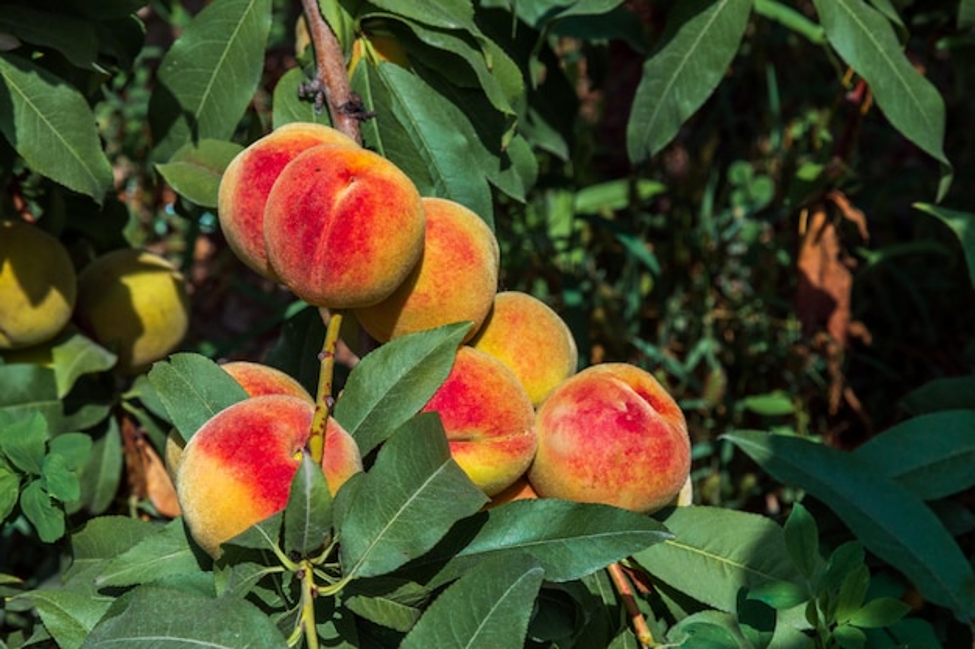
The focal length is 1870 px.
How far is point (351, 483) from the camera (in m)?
0.719
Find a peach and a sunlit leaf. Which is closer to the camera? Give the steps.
Peach: pixel (253, 466), depth ≈ 70.9 cm
Sunlit leaf: pixel (718, 554), depth ≈ 82.6 cm
Depths: 70.9 < 82.6
Closer to the camera: peach
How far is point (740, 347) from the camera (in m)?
1.423
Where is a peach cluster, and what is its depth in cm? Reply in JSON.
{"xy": [394, 296], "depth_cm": 80.2}
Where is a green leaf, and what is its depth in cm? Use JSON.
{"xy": [544, 539], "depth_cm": 73.9}
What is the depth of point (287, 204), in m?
0.768
